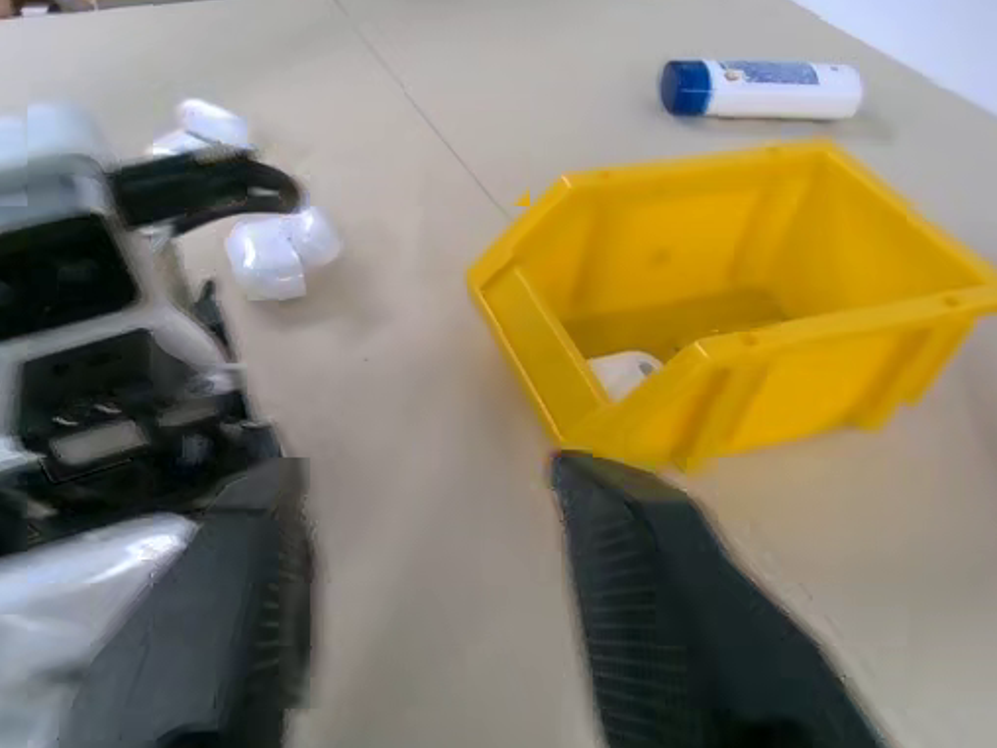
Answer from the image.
The span of the yellow bin along its longest direction is 19 cm.
The range from the camera to the yellow bin is 26 cm.
The span of the yellow bin from edge to edge is 12 cm.
